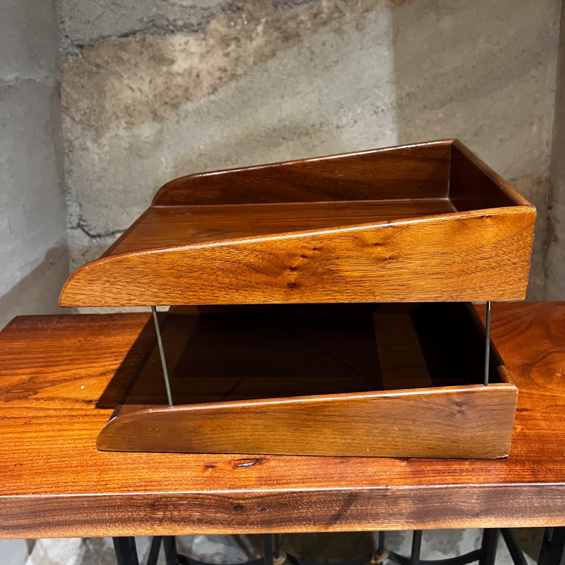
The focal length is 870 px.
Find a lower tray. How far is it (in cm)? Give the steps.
Pixel: (320, 385)
Opposite edges: (128, 390), (509, 382)
Span in pixels = sqrt((509 - 128)**2 + (390 - 382)**2) = 381 px
Physical span ~ 30.2 cm
Distance = focal length * physical span / span in pixels = 870 * 30.2 / 381 = 69.0 cm
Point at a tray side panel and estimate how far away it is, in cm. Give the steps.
Pixel: (324, 264)
Opposite edges: (63, 288), (531, 247)
Span in pixels = sqrt((531 - 63)**2 + (288 - 247)**2) = 470 px
Physical span ~ 32.3 cm
Distance = focal length * physical span / span in pixels = 870 * 32.3 / 470 = 59.8 cm
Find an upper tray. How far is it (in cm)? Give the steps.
Pixel: (324, 234)
Opposite edges: (66, 282), (534, 214)
Span in pixels = sqrt((534 - 66)**2 + (282 - 214)**2) = 473 px
Physical span ~ 33.0 cm
Distance = focal length * physical span / span in pixels = 870 * 33.0 / 473 = 60.7 cm
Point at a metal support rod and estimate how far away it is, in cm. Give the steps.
Pixel: (162, 356)
Opposite edges: (153, 306), (171, 406)
Span in pixels = sqrt((171 - 153)**2 + (406 - 306)**2) = 102 px
Physical span ~ 7.5 cm
Distance = focal length * physical span / span in pixels = 870 * 7.5 / 102 = 64.0 cm
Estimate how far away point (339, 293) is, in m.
0.603
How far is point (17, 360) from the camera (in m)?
0.790
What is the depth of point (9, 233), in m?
0.900
